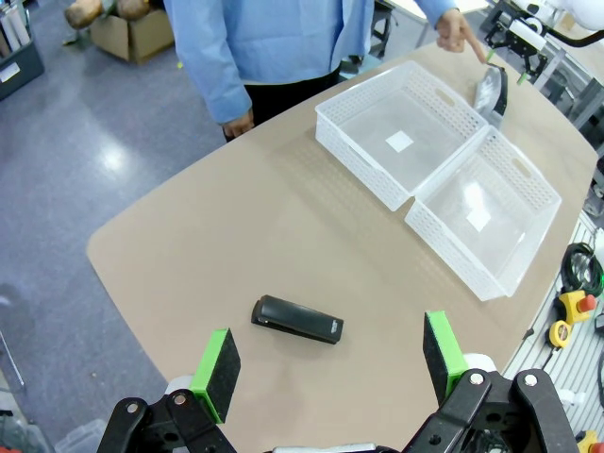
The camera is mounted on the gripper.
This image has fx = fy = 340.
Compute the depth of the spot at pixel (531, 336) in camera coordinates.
0.64 m

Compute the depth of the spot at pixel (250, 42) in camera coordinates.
0.59 m

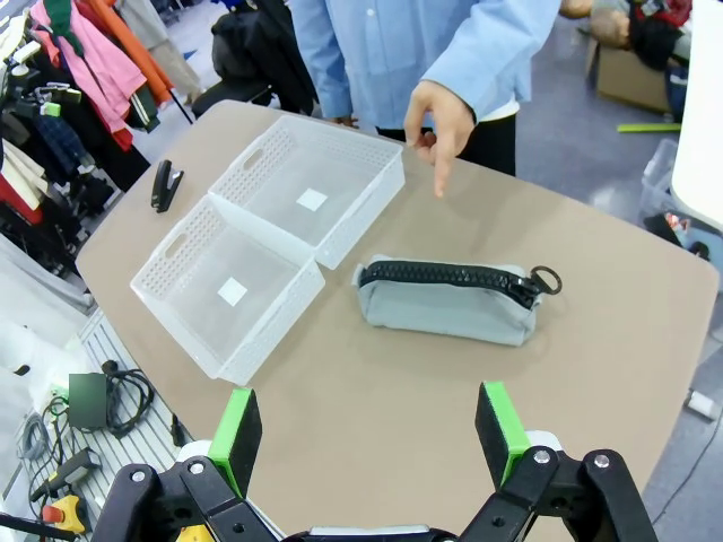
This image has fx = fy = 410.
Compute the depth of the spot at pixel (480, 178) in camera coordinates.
0.61 m

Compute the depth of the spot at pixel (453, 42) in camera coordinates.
0.45 m

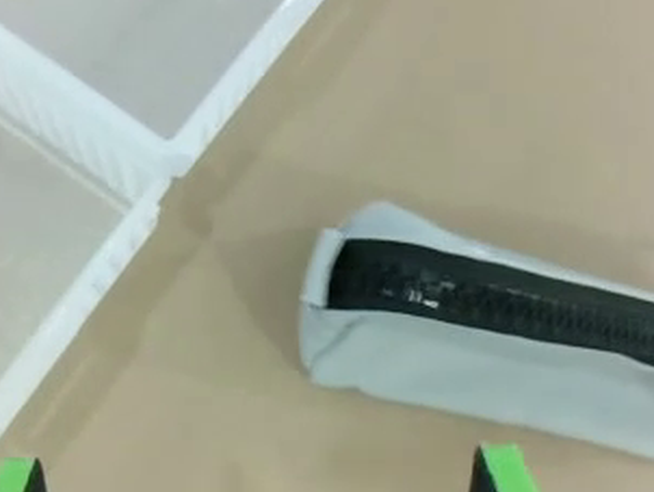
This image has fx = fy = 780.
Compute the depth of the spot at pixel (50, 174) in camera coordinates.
0.36 m

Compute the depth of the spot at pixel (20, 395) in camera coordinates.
0.27 m

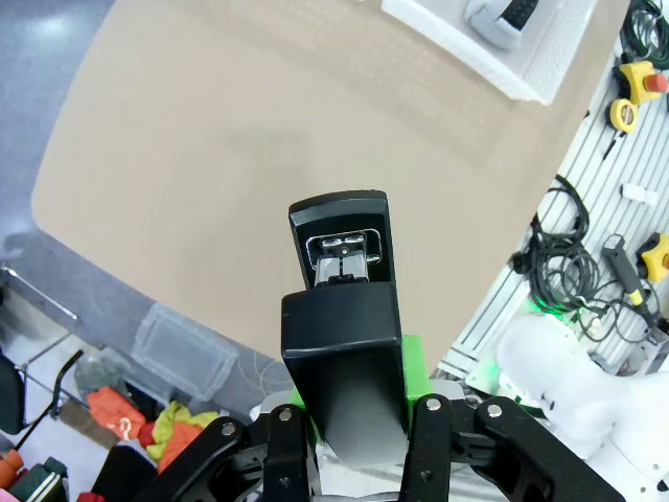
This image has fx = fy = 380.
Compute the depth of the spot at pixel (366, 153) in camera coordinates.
0.41 m

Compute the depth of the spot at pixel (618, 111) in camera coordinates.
0.51 m

